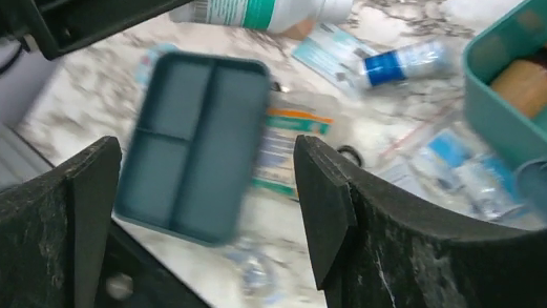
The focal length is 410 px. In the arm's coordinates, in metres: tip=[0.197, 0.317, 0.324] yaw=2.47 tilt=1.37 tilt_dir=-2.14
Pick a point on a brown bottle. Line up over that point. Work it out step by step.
Brown bottle: pixel (531, 79)
Spot straight below the gripper: (369, 238)
Gap right in the picture ≈ 0.159 m
Gap up in the picture ≈ 0.109 m
Picture right, in the arm's axes = (cos(yaw), sin(yaw)) = (cos(2.47), sin(2.47)) = (-0.783, 0.622)
Picture up, in the arm's axes = (-sin(yaw), cos(yaw)) = (-0.622, -0.783)
Move = gap right × picture right + gap up × picture up = 0.159 × (-0.783, 0.622) + 0.109 × (-0.622, -0.783) = (-0.192, 0.014) m
Goal = tip + move = (0.197, 0.317) + (-0.192, 0.014) = (0.005, 0.331) m
Length of the move = √((-0.192)² + 0.014²) = 0.193 m
Lined up before the move (within 0.02 m)? 0.193 ≥ 0.02, so no
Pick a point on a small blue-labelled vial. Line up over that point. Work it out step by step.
Small blue-labelled vial: pixel (402, 62)
Spot straight below the gripper: (369, 238)
Gap right in the picture ≈ 0.065 m
Gap up in the picture ≈ 0.156 m
Picture right, in the arm's axes = (cos(yaw), sin(yaw)) = (cos(2.47), sin(2.47)) = (-0.783, 0.622)
Picture up, in the arm's axes = (-sin(yaw), cos(yaw)) = (-0.622, -0.783)
Move = gap right × picture right + gap up × picture up = 0.065 × (-0.783, 0.622) + 0.156 × (-0.622, -0.783) = (-0.148, -0.082) m
Goal = tip + move = (0.197, 0.317) + (-0.148, -0.082) = (0.049, 0.235) m
Length of the move = √((-0.148)² + (-0.082)²) = 0.169 m
Lined up before the move (within 0.02 m)? 0.169 ≥ 0.02, so no
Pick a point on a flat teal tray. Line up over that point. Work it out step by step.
Flat teal tray: pixel (194, 144)
Spot straight below the gripper: (369, 238)
Gap right in the picture ≈ -0.180 m
Gap up in the picture ≈ 0.117 m
Picture right, in the arm's axes = (cos(yaw), sin(yaw)) = (cos(2.47), sin(2.47)) = (-0.783, 0.622)
Picture up, in the arm's axes = (-sin(yaw), cos(yaw)) = (-0.622, -0.783)
Move = gap right × picture right + gap up × picture up = -0.180 × (-0.783, 0.622) + 0.117 × (-0.622, -0.783) = (0.068, -0.204) m
Goal = tip + move = (0.197, 0.317) + (0.068, -0.204) = (0.265, 0.113) m
Length of the move = √(0.068² + (-0.204)²) = 0.215 m
Lined up before the move (within 0.02 m)? 0.215 ≥ 0.02, so no
